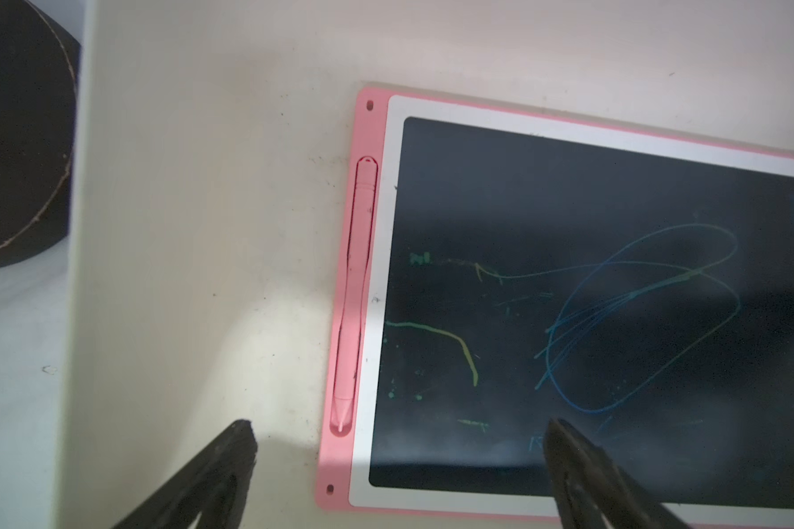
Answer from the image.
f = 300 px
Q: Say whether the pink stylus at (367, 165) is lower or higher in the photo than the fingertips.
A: higher
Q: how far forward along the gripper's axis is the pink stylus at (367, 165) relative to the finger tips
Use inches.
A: 3.1 inches
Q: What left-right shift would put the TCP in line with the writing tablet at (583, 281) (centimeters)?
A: right: 9.2 centimeters
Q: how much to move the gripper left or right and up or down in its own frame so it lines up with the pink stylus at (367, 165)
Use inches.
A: left: 0.4 inches, up: 2.5 inches
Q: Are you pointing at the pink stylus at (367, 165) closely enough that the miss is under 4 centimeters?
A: no
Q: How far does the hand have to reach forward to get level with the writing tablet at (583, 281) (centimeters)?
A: 6.1 centimeters
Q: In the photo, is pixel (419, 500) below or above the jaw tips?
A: below
